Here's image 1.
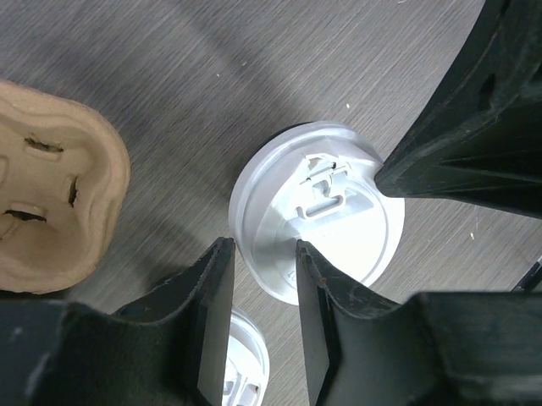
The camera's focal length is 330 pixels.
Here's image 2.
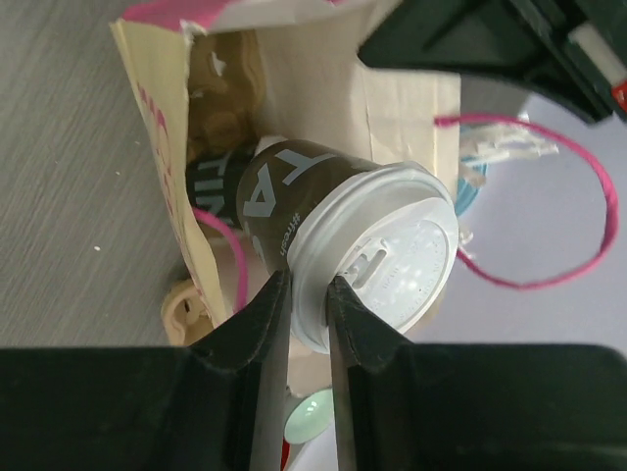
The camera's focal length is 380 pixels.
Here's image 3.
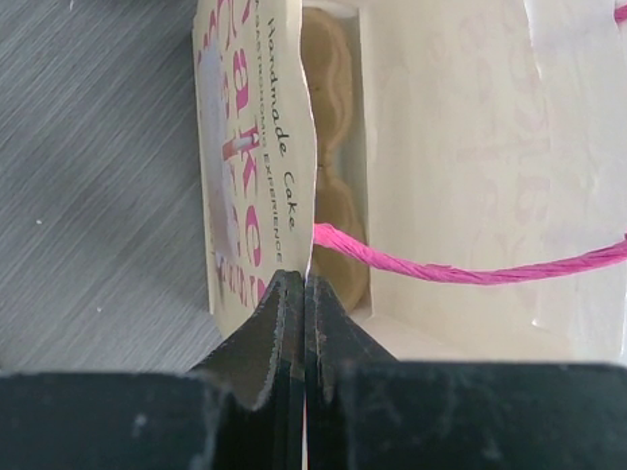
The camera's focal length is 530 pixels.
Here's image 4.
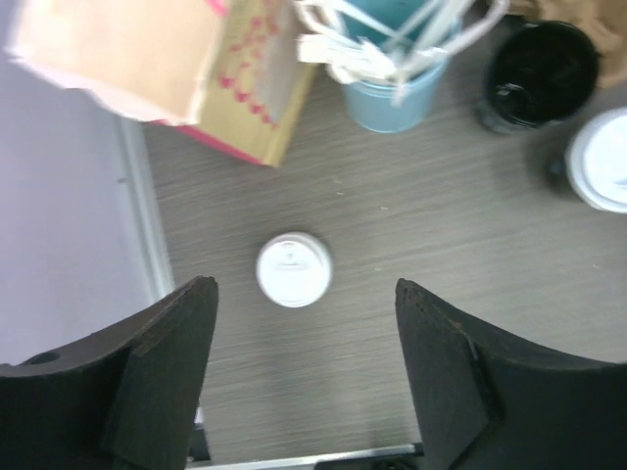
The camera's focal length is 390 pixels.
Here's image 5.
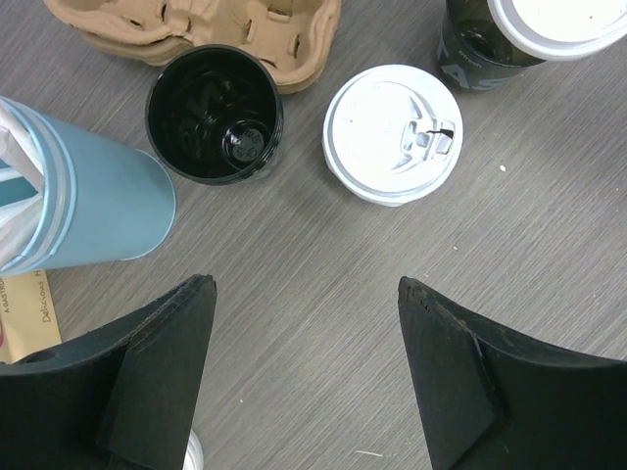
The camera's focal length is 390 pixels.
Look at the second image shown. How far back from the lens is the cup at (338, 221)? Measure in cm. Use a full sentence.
The cup at (338, 221) lies at roughly 14.1 centimetres from the camera.

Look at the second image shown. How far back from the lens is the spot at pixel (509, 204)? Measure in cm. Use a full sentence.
The distance from the camera to the spot at pixel (509, 204) comes out to 69.0 centimetres.

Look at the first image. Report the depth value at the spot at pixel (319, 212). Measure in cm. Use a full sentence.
The spot at pixel (319, 212) has a depth from the camera of 15.1 centimetres.

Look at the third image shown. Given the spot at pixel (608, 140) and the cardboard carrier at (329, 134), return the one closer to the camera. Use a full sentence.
Of the cardboard carrier at (329, 134) and the spot at pixel (608, 140), the one nearer the lens is the spot at pixel (608, 140).

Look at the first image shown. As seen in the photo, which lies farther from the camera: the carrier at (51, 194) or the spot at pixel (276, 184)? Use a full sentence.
Comparing the carrier at (51, 194) with the spot at pixel (276, 184), the object at greater depth is the carrier at (51, 194).

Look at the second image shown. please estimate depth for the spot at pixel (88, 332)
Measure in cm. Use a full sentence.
The spot at pixel (88, 332) lies at roughly 41.5 centimetres from the camera.

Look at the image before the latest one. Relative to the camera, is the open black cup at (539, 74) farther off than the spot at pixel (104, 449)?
Yes.

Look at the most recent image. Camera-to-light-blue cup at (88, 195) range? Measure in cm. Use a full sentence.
The light-blue cup at (88, 195) lies at roughly 23.3 centimetres from the camera.

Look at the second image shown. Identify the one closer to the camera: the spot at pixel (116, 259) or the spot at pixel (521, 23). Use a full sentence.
Of the spot at pixel (116, 259) and the spot at pixel (521, 23), the shallower in depth is the spot at pixel (521, 23).

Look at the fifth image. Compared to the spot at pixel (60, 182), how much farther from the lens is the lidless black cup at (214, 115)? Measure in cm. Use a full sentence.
Relative to the spot at pixel (60, 182), the lidless black cup at (214, 115) is further back by 10.4 centimetres.

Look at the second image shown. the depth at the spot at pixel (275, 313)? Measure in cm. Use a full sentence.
From where the picture was taken, the spot at pixel (275, 313) is about 9.9 centimetres away.

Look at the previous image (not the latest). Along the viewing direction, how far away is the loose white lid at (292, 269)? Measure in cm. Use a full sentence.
The z-distance from the camera to the loose white lid at (292, 269) is 45.5 centimetres.

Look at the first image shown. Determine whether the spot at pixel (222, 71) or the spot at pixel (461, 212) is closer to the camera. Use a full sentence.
In the comparison between the spot at pixel (222, 71) and the spot at pixel (461, 212), the closer to the camera is the spot at pixel (222, 71).

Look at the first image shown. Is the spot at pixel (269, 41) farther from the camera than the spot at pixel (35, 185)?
Yes.

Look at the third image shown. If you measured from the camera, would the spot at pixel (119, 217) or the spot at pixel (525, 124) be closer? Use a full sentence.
In the depth comparison of the spot at pixel (119, 217) and the spot at pixel (525, 124), the closer one is the spot at pixel (525, 124).

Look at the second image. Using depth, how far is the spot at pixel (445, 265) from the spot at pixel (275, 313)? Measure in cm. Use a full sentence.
The real-world distance between the spot at pixel (445, 265) and the spot at pixel (275, 313) is approximately 10.2 centimetres.

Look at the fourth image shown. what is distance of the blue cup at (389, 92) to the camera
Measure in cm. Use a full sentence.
Along the camera's viewing axis, the blue cup at (389, 92) is 31.7 centimetres out.

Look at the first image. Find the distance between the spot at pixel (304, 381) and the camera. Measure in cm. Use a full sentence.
The camera sees the spot at pixel (304, 381) at a depth of 31.8 centimetres.

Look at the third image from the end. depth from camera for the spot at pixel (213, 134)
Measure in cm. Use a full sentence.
The spot at pixel (213, 134) lies at roughly 29.0 centimetres from the camera.

